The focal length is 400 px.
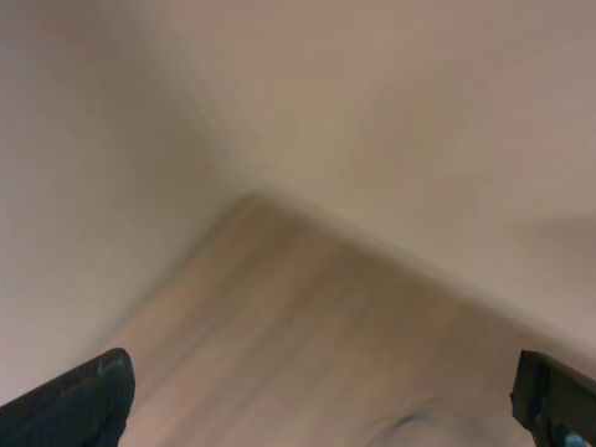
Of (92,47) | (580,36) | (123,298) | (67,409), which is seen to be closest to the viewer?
(67,409)

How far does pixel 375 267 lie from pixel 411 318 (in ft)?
0.28

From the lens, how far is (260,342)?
0.52 m

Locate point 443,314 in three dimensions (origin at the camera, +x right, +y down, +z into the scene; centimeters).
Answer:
(17.4, 10.8, 46.5)

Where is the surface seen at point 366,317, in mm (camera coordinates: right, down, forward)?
(87, 116, 496)

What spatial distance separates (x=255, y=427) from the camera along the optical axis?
0.46 metres

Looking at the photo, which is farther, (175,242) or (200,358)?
(175,242)

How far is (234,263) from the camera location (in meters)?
0.62

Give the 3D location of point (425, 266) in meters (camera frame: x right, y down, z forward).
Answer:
(0.156, 0.052, 0.481)

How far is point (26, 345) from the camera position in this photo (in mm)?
551

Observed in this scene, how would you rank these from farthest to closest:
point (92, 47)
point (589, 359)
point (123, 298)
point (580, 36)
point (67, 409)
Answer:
point (123, 298) > point (92, 47) > point (589, 359) > point (580, 36) > point (67, 409)

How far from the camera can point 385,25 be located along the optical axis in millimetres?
273

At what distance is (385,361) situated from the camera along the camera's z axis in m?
0.46

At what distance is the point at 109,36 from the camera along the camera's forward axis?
0.48 metres

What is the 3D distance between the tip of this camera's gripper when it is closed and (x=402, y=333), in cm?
40.4

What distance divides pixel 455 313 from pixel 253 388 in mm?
255

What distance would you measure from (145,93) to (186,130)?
78 mm

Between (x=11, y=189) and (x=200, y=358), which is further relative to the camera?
(x=200, y=358)

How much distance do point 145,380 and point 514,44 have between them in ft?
1.80

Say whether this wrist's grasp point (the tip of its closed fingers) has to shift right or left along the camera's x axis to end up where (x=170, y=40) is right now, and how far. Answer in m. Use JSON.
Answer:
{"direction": "left", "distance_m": 0.152}

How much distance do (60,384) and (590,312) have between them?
1.357 feet

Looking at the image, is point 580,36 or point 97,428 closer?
point 97,428

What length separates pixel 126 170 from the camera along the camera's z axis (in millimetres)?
552

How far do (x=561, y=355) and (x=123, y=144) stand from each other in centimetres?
57.1

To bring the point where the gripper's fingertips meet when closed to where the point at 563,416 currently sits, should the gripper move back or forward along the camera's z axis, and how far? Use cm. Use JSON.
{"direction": "back", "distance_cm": 1.9}

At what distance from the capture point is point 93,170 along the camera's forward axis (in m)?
0.53

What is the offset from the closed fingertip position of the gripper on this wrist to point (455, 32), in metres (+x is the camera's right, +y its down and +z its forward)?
(0.090, -0.153, 0.147)
